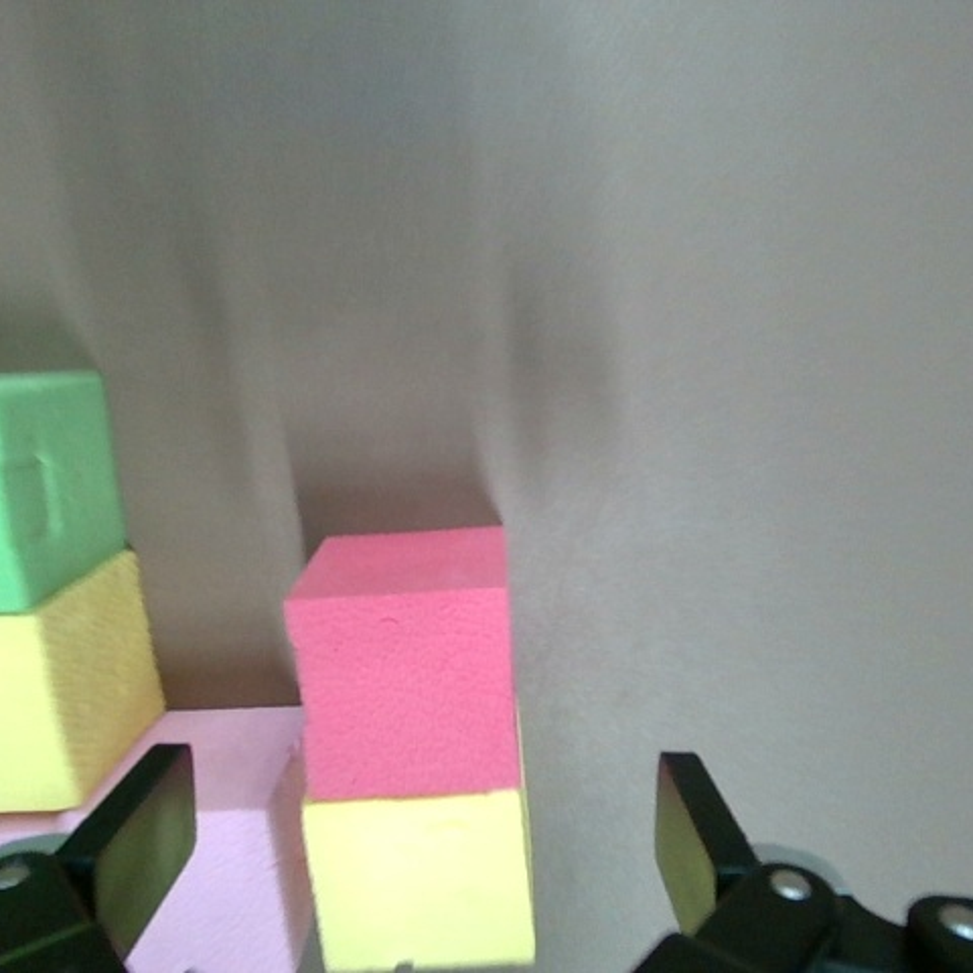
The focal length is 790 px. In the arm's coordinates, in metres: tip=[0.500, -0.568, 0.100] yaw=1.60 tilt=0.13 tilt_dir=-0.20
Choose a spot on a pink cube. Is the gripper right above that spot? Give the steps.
Pink cube: pixel (404, 657)
Going straight down, the gripper lands at: (438, 719)
Offset right in the picture ≈ -0.008 m
Offset up in the picture ≈ 0.017 m
Picture right, in the arm's axes = (cos(yaw), sin(yaw)) = (cos(1.60), sin(1.60)) = (-0.029, 1.000)
Picture up, in the arm's axes = (-sin(yaw), cos(yaw)) = (-1.000, -0.029)
Move = offset right × picture right + offset up × picture up = -0.008 × (-0.029, 1.000) + 0.017 × (-1.000, -0.029) = (-0.017, -0.008) m
Goal = tip + move = (0.500, -0.568) + (-0.017, -0.008) = (0.483, -0.576) m
Distance to move = √((-0.017)² + (-0.008)²) = 0.019 m
Lined up (within 0.02 m)? 0.019 < 0.02, so yes
